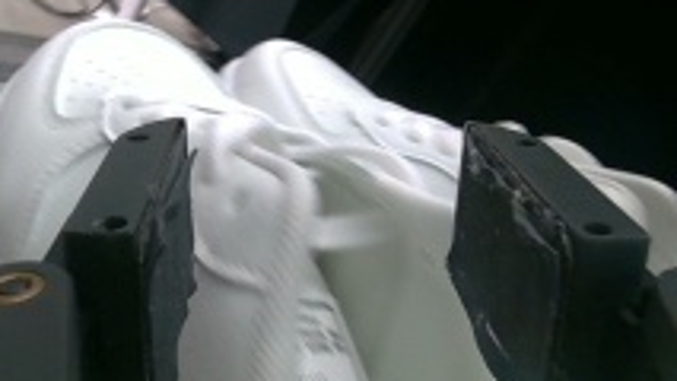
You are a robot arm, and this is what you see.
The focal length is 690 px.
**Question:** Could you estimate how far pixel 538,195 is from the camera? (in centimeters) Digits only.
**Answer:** 9

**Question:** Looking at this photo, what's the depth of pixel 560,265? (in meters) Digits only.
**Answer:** 0.08

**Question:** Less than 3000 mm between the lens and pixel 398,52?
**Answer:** Yes

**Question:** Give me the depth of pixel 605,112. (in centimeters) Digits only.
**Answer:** 129

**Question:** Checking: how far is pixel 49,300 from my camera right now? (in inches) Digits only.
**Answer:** 3

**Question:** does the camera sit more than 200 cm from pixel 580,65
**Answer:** No

